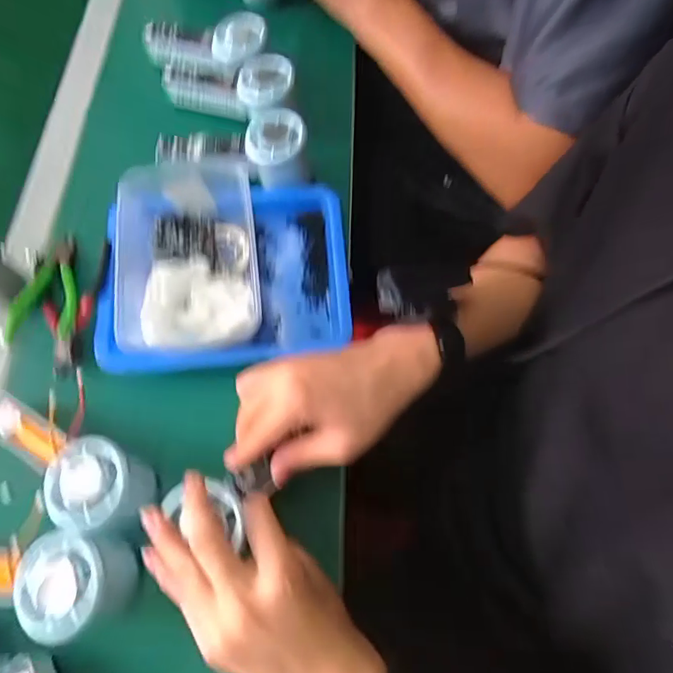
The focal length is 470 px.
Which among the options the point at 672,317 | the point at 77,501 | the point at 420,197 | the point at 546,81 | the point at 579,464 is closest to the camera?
the point at 672,317

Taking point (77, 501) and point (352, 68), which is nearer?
point (77, 501)

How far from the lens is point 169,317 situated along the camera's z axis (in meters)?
0.403

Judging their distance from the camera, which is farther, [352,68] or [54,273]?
[352,68]

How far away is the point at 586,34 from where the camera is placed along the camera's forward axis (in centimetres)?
33.8

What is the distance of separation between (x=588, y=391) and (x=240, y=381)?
0.772ft

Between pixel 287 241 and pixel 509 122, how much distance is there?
0.225m

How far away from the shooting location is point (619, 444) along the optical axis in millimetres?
256

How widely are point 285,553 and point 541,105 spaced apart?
15.07 inches

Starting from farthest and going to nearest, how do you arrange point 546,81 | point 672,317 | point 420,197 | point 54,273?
point 420,197 > point 54,273 > point 546,81 > point 672,317

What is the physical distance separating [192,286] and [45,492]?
0.193 metres

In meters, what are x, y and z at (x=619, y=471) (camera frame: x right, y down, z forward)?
(0.153, 0.073, 0.256)

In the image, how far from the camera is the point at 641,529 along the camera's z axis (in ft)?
0.810

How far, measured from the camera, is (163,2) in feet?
2.291

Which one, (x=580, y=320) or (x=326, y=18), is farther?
(x=326, y=18)

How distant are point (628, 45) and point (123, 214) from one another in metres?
0.416

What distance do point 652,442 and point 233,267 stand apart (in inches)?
13.75

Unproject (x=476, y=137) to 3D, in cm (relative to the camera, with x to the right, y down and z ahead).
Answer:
(13.4, -19.0, 45.4)

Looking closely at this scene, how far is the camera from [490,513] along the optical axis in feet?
1.578

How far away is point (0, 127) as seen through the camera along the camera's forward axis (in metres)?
1.220

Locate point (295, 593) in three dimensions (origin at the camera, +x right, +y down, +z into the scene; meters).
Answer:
(-0.023, 0.147, 0.272)

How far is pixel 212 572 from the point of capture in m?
0.269

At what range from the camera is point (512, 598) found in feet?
1.437
